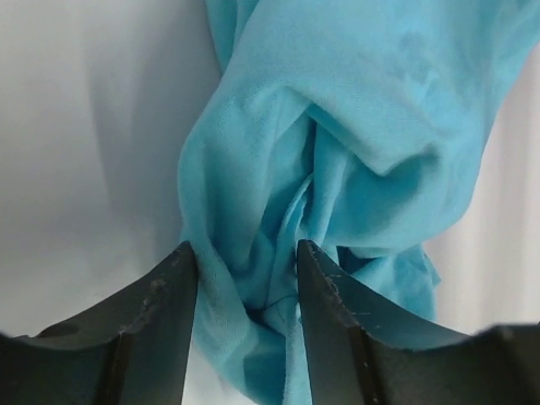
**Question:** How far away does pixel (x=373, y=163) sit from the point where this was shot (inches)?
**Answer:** 6.1 in

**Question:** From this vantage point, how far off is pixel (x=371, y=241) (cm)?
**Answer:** 17.0 cm

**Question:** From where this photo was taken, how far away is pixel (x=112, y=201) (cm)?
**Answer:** 13.7 cm

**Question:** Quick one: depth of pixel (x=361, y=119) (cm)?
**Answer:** 14.0 cm

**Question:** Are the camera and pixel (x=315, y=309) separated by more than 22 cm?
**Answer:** no

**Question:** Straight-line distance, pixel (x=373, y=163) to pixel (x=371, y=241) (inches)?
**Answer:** 1.3 in

